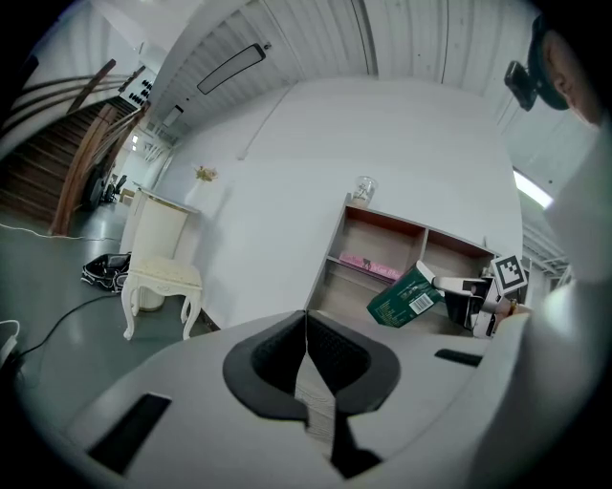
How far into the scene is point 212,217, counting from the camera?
1057 millimetres
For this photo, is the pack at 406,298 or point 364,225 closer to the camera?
the pack at 406,298
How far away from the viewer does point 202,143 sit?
1705 millimetres
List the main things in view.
Shelf, green box, pink item, glass, stool, cabinet, wooden staircase, black bag, cable, grippers
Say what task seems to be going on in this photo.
Someone seems to be using a hand-held gripper to place a green box on a shelf or take it off.
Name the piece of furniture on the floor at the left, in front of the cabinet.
It is a cream-coloured stool with curved legs and a padded seat.
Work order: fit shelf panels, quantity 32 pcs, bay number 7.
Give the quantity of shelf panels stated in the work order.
32 pcs
